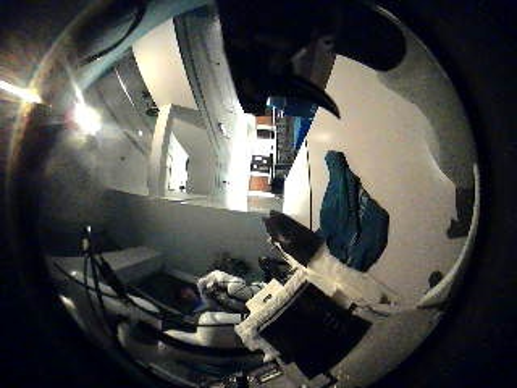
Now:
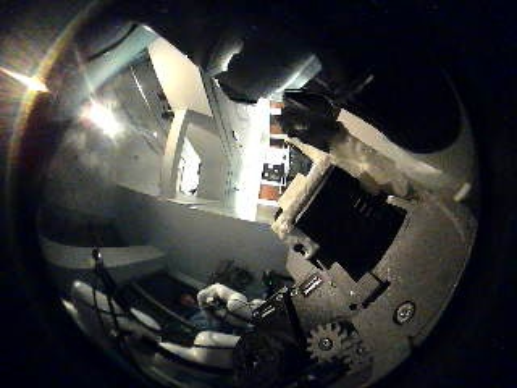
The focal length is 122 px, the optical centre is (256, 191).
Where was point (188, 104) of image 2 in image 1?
[172, 99]
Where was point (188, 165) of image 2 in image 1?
[175, 163]
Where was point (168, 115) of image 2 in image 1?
[153, 112]
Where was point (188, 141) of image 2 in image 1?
[174, 137]
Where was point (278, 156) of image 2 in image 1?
[266, 146]
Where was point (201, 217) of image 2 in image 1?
[192, 212]
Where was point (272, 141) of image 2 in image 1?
[259, 132]
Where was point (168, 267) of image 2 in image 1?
[166, 266]
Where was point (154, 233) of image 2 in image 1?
[147, 233]
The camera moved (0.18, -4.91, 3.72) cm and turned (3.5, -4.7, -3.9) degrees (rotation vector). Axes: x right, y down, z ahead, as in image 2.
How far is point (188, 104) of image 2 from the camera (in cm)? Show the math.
In image 1: (172, 99)
Lens distortion: too large to triangulate
Depth by eye ~ 255.6 cm
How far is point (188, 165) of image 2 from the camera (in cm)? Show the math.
In image 1: (175, 163)
Lens distortion: too large to triangulate
Depth by eye ~ 459.0 cm
